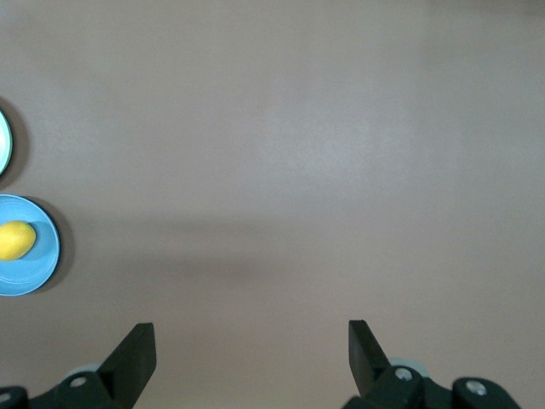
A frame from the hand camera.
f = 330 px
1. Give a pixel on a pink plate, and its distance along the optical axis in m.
This photo doesn't show any pink plate.
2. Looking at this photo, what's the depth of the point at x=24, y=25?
roughly 0.614 meters
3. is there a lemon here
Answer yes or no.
yes
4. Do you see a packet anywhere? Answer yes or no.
no
